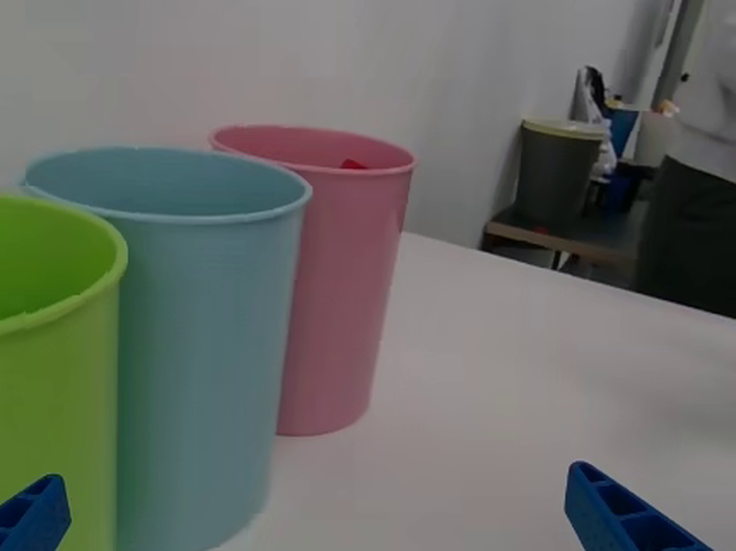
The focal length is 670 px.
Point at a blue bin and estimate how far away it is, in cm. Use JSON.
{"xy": [207, 285], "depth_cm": 34.4}
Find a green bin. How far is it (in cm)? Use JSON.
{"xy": [17, 331], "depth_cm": 21.1}
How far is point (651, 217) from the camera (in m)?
1.186
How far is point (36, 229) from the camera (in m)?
0.328
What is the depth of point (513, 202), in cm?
187.7
